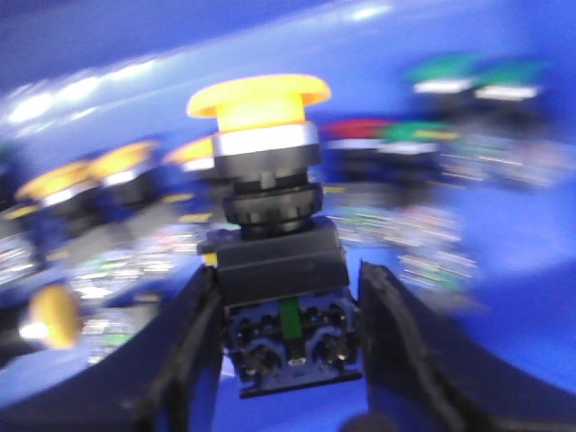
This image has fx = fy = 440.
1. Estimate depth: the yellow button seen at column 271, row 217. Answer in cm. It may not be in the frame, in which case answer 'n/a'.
11.1 cm
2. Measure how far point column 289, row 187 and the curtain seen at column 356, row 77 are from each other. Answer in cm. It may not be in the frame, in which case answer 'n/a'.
n/a
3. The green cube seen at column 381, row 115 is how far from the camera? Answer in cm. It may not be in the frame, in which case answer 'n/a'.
n/a
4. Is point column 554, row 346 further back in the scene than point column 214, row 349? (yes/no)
yes
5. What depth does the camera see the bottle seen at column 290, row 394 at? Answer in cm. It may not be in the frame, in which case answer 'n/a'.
n/a
